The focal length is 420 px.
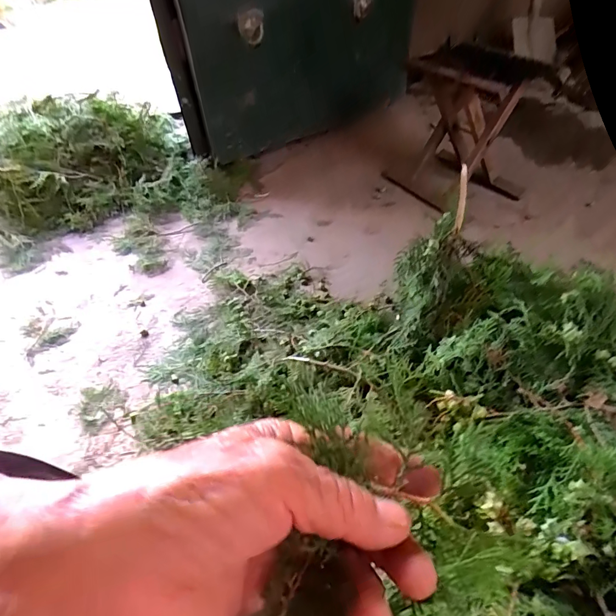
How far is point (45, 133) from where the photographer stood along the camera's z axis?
125.5cm

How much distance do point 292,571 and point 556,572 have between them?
29.6cm

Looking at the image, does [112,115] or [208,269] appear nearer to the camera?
[208,269]

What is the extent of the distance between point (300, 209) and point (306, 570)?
1082 mm

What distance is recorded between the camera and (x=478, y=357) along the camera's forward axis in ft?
1.595

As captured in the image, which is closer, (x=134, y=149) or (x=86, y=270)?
(x=86, y=270)

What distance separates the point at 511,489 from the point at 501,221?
827 millimetres

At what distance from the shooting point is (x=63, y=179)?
118.4 centimetres

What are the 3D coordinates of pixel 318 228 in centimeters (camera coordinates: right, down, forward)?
(2.7, -21.0, 112.2)

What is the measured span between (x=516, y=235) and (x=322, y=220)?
19.33 inches

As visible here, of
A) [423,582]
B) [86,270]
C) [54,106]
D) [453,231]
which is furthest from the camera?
[54,106]

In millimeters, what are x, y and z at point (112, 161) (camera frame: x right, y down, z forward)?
(-552, -414, 1201)

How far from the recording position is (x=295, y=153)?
128.6cm

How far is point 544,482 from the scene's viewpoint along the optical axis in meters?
0.387

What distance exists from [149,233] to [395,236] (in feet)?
2.145

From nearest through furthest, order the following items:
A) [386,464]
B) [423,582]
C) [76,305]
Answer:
1. [423,582]
2. [386,464]
3. [76,305]

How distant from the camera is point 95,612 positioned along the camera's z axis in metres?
0.124

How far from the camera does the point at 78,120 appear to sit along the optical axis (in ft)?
4.061

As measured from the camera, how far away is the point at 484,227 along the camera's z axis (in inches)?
41.74

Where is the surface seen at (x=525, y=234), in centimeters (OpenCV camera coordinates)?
(53.7, -18.1, 105.0)

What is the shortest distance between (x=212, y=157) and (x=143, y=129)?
248mm

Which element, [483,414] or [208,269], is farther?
[208,269]

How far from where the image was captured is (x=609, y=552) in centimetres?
33.3
